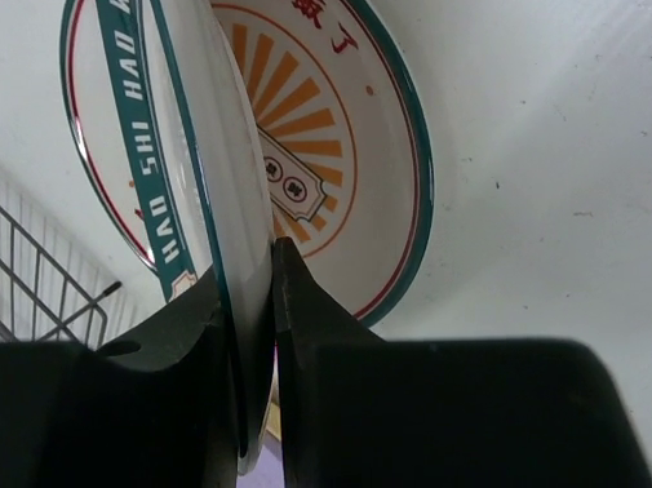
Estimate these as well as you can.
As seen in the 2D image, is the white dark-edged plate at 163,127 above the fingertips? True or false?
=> True
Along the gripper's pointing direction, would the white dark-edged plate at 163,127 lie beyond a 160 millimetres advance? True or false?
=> False
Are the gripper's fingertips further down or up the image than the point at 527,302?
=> Up
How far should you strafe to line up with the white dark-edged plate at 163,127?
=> Left: 47 millimetres
